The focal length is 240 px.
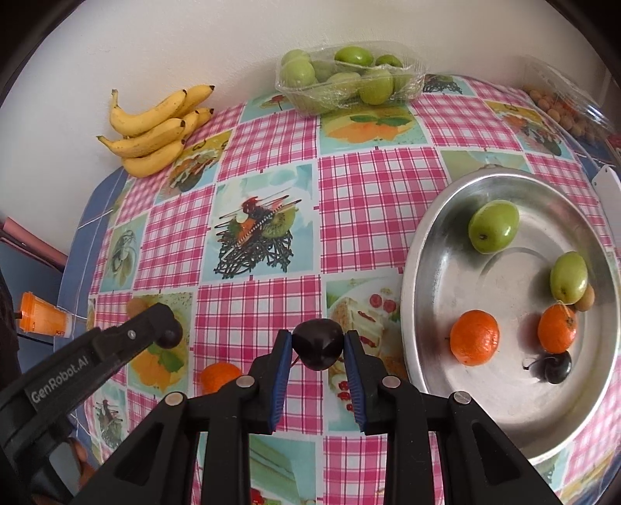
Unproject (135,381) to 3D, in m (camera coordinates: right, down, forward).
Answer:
(-0.213, 0.127, 0.202)

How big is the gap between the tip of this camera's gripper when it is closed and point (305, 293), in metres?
0.061

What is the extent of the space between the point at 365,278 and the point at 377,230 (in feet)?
0.139

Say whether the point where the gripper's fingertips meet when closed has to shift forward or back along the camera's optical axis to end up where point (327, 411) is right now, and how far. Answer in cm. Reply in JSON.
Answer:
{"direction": "forward", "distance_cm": 2.3}

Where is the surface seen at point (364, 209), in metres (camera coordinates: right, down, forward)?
(0.042, -0.055, 0.196)

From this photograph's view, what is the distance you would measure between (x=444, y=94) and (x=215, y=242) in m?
0.358

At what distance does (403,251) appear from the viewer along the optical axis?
0.581ft

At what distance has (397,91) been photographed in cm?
21.0

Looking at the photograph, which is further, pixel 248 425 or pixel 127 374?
pixel 127 374

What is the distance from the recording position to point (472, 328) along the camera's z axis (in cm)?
12.1

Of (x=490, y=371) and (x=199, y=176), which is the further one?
(x=199, y=176)

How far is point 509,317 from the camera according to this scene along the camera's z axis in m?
0.137

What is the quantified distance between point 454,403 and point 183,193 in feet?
1.111

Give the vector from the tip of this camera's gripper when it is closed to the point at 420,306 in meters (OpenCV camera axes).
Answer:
(0.066, -0.015, 0.012)

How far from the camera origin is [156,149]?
29.6 centimetres

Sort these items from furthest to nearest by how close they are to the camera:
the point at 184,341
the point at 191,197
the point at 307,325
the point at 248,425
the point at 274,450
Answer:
the point at 191,197 → the point at 184,341 → the point at 274,450 → the point at 307,325 → the point at 248,425

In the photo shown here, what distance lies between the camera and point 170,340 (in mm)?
140

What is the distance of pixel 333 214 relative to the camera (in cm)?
20.2

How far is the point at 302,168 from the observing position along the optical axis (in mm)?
228

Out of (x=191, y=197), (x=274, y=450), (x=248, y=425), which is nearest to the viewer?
(x=248, y=425)

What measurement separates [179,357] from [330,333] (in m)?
0.170

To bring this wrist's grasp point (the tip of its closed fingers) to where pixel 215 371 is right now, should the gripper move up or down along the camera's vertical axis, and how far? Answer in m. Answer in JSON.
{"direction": "down", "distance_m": 0.034}

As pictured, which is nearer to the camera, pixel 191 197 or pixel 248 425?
pixel 248 425

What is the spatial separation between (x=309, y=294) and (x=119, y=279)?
29.1 centimetres

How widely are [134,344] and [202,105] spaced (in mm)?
414

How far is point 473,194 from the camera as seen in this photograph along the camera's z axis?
0.150 meters

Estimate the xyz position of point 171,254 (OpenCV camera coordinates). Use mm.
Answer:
(-166, -22, 242)
